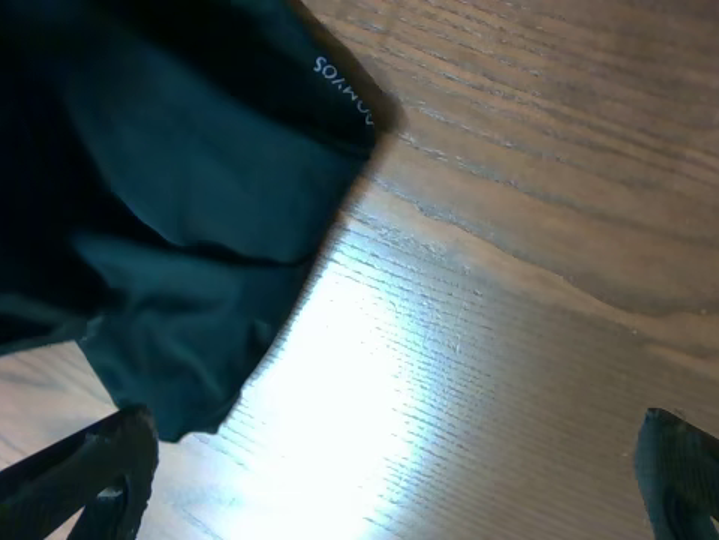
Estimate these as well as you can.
> What is the Euclidean distance from the gripper fingertips to the black cloth at pixel x=123, y=231 in centimeters? Return JSON.
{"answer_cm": 23.1}
